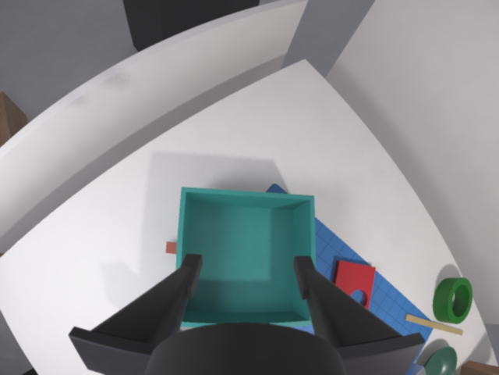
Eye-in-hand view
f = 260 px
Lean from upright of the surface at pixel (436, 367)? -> 90°
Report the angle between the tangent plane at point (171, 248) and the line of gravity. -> 90°
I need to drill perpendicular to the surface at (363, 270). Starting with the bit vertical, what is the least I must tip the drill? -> 0°
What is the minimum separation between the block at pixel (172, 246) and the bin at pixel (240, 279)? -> 6 mm
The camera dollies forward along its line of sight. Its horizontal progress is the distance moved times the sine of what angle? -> 18°
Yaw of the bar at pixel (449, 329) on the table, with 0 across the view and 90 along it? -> 24°
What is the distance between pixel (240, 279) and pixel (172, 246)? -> 121 mm
